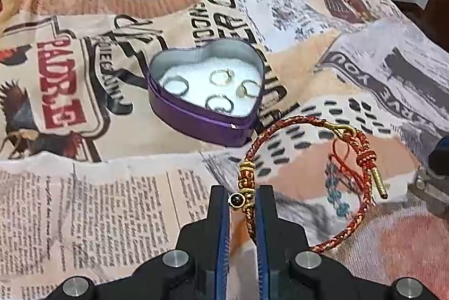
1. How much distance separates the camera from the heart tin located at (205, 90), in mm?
265
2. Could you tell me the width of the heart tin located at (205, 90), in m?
0.092
